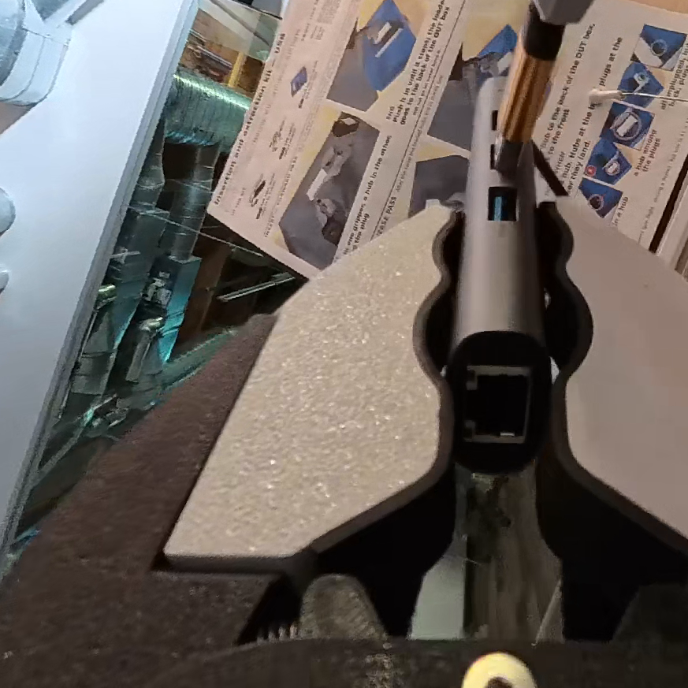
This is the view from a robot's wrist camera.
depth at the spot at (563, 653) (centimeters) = 5
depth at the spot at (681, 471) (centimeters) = 7
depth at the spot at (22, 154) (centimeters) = 298
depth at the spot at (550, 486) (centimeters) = 8
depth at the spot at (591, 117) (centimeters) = 40
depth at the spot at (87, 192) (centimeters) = 296
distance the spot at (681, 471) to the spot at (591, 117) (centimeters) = 40
